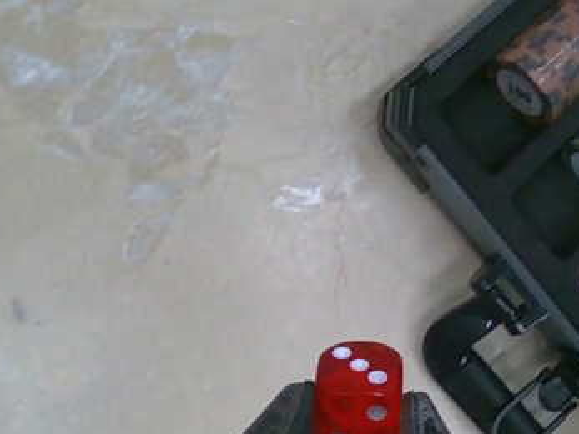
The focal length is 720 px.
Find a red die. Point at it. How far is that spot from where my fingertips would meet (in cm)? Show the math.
Where the fingertips would meet: at (360, 401), depth ≈ 14.8 cm
Red die: at (359, 366), depth ≈ 14.6 cm
Forward = object depth − fingertip depth = 14.6 − 14.8 = -0.2 cm
Right of the fingertips ≈ 0.0 cm
Down from the fingertips ≈ -0.7 cm
Distance = √(forward² + right² + down²) = √((-0.2)² + 0.0² + (-0.7)²) = 0.7 cm
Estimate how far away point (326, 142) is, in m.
0.356
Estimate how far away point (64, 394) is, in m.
0.334
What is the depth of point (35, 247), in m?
0.327
